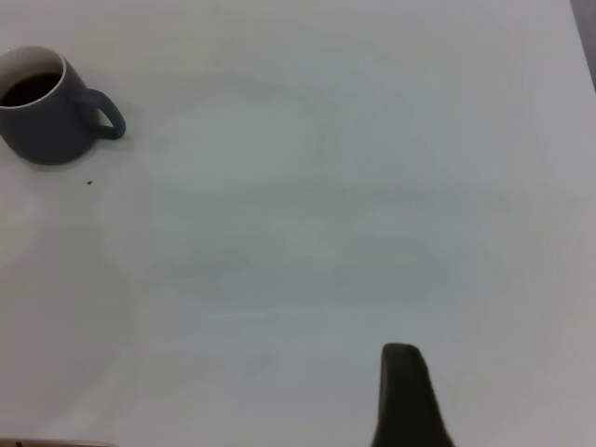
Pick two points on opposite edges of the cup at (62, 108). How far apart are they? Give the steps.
Actual size ≈ 10.1 cm
Endpoints: (62, 56), (62, 163)
Size in the image = 163 − 56 = 107 px
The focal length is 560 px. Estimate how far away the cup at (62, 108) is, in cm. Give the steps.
Distance = focal length × actual size ÷ size in the image = 560 × 10.1 ÷ 107 = 52.9 cm
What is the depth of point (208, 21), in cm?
64.0
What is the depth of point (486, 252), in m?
0.507
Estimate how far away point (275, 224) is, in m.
0.521
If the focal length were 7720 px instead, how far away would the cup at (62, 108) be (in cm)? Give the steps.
Distance = focal length × actual size ÷ size in the image = 7720 × 10.1 ÷ 107 = 728.7 cm
